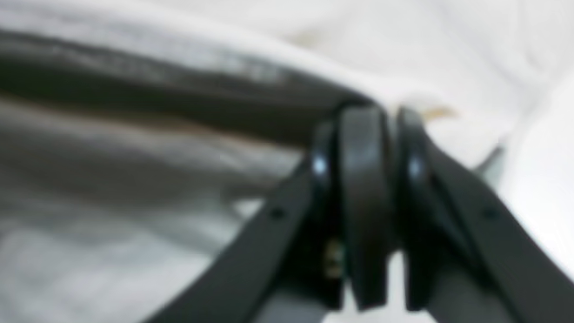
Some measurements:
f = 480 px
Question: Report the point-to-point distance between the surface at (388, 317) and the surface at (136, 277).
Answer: Around 9.1 cm.

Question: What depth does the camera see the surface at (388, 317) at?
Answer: Around 18.1 cm.

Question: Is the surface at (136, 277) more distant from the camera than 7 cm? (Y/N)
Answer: Y.

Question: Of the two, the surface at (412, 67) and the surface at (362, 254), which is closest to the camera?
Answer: The surface at (362, 254).

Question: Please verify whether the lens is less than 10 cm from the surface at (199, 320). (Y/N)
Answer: Y.

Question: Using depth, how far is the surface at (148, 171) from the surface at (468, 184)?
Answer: Around 9.9 cm.

